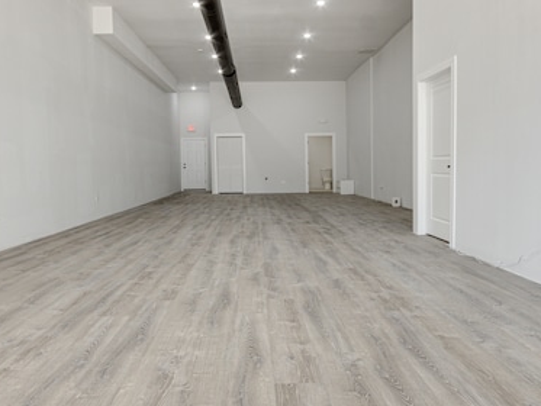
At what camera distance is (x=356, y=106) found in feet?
44.0

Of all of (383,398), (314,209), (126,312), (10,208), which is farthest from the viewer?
(314,209)

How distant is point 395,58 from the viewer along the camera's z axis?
982 cm

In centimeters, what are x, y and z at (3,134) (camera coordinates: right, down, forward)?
(-316, -82, 495)

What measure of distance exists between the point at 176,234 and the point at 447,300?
13.2ft

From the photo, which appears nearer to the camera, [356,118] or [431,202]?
[431,202]

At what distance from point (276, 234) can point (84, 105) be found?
413 centimetres

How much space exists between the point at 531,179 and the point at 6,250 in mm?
5458

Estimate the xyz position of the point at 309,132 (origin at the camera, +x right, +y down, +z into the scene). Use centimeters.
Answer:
(134, -246, 1467)

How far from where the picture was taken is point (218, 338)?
7.82ft

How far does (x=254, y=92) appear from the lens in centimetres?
1442

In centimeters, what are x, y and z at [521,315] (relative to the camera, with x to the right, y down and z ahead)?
(158, 70, 276)

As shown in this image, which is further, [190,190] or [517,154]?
[190,190]

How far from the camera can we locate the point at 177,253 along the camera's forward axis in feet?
15.6

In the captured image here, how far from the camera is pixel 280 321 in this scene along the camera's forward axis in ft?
8.68

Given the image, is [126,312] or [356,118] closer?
[126,312]

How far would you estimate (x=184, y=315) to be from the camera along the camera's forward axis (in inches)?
108

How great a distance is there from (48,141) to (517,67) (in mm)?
5816

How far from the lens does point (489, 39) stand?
3979 mm

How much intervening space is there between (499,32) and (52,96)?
578cm

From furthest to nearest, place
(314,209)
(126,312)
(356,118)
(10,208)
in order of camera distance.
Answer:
(356,118) > (314,209) > (10,208) > (126,312)

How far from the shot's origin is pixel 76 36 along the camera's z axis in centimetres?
692

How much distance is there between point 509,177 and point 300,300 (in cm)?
222
